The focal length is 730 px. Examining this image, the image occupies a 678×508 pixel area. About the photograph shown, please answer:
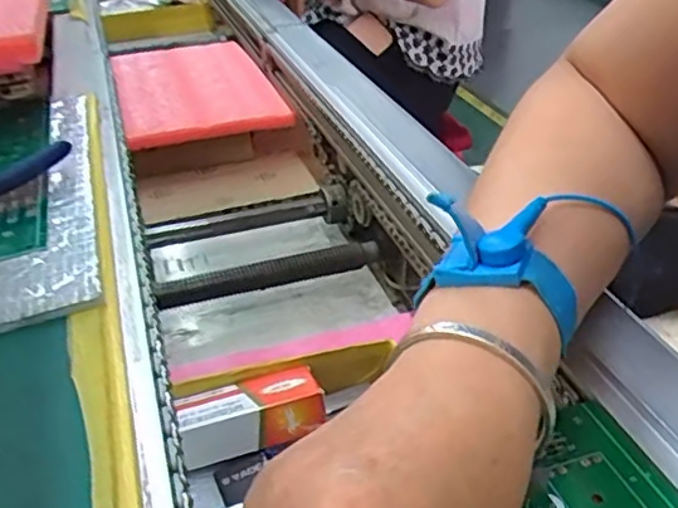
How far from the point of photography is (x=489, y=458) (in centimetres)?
19.1

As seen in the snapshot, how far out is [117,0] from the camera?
49.61 inches

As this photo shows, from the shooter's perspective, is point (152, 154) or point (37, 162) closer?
point (37, 162)

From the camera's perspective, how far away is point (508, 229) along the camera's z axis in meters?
0.25

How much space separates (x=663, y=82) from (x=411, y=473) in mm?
212

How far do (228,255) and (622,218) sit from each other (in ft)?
1.24

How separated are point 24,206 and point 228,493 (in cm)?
20.3

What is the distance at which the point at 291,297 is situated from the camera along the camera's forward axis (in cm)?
55.0

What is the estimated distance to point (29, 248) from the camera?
1.270 feet

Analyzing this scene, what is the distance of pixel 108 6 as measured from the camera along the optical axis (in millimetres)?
1258

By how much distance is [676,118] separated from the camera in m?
0.31

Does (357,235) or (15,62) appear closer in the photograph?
(15,62)

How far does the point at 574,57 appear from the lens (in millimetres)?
348

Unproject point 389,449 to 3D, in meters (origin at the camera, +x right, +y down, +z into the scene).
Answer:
(0.013, 0.050, 0.184)

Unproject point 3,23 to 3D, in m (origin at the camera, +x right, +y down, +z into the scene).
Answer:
(-0.293, -0.202, 0.652)

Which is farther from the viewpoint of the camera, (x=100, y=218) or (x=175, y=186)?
(x=175, y=186)

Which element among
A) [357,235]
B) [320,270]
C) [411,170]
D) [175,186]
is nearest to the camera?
[411,170]

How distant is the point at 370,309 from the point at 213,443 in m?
0.19

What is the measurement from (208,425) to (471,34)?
92.0 cm

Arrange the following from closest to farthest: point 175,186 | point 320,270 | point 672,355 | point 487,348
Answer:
point 487,348
point 672,355
point 320,270
point 175,186

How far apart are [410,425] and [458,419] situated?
1.4cm

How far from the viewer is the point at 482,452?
0.19 metres

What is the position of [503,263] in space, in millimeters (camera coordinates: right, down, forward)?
(55, 3, 241)
